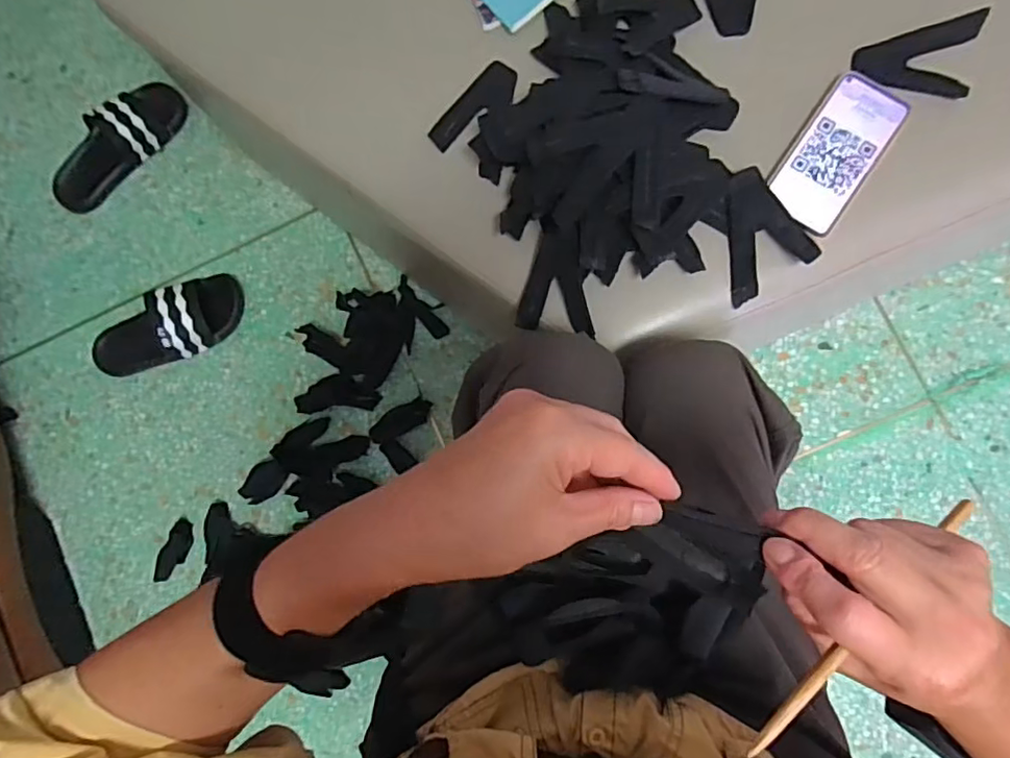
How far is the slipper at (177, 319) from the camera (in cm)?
92.1
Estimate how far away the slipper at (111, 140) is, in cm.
95.2
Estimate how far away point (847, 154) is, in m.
0.541
